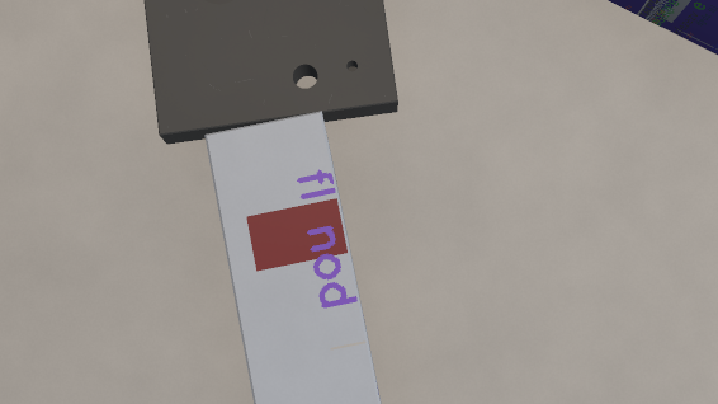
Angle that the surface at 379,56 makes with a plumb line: 90 degrees
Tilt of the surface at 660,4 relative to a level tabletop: 90 degrees
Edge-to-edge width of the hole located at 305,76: 0.010 m
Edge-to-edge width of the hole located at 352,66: 0.005 m
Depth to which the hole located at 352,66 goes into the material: 0.006 m
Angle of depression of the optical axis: 78 degrees
